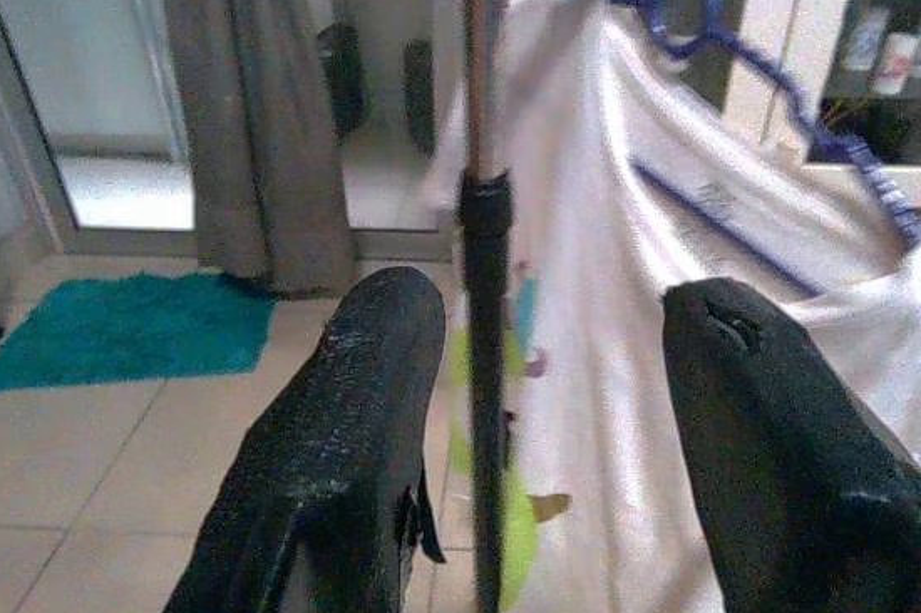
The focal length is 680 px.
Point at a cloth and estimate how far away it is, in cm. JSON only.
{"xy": [270, 211], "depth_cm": 124.5}
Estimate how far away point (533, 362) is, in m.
0.47
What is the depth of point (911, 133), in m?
0.95
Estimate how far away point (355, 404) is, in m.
0.07
